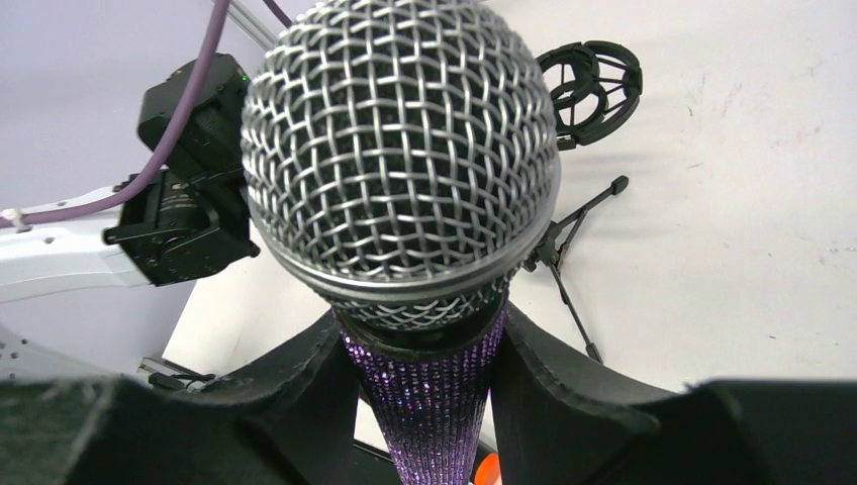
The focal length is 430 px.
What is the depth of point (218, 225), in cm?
28.7
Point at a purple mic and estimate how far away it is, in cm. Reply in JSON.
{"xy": [400, 128], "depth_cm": 6.5}
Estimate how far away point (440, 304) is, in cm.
7.9
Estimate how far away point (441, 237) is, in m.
0.07
